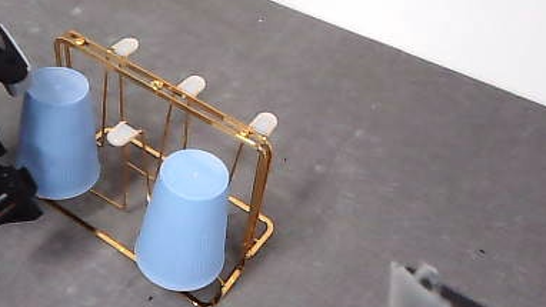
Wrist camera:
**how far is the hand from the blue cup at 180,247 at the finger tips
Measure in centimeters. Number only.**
39.7

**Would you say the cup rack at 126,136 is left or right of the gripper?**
left

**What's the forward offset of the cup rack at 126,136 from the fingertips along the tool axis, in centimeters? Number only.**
41.1

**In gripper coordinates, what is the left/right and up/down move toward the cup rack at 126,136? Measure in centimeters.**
left 5.2 / down 11.3

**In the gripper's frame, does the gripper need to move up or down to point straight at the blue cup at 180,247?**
down

